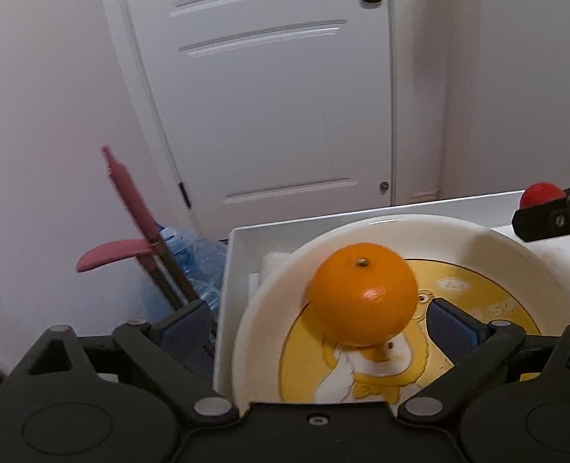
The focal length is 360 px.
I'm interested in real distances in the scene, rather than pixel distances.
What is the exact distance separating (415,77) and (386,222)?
95.4 centimetres

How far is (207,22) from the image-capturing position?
0.881 meters

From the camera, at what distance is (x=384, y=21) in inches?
34.54

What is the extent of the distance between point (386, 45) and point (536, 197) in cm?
95.6

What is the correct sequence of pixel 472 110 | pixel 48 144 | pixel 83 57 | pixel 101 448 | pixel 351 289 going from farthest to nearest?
pixel 472 110, pixel 83 57, pixel 48 144, pixel 351 289, pixel 101 448

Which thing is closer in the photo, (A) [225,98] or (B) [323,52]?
(B) [323,52]

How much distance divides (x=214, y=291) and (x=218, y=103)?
609mm

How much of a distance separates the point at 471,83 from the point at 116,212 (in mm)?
1048

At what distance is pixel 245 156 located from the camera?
1.184m

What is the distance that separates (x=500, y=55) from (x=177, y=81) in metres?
0.904

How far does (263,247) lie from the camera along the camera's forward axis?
0.821 ft

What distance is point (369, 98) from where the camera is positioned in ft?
3.427

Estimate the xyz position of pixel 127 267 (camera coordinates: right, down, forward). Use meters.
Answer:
(-0.436, 0.099, 0.919)

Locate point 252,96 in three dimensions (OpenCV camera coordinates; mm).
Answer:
(-104, -412, 1042)

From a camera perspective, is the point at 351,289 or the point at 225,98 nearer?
the point at 351,289

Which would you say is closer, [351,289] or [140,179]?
[351,289]

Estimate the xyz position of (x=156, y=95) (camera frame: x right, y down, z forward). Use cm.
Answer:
(-41.4, -42.1, 101.9)

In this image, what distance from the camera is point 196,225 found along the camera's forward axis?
1368mm

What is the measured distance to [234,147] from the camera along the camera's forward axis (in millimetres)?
1157

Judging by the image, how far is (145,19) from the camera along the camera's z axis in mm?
855

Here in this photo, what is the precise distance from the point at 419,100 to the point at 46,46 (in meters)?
1.075

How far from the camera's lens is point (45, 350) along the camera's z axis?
78 millimetres

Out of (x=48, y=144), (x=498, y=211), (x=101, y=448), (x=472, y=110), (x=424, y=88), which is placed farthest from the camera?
(x=424, y=88)
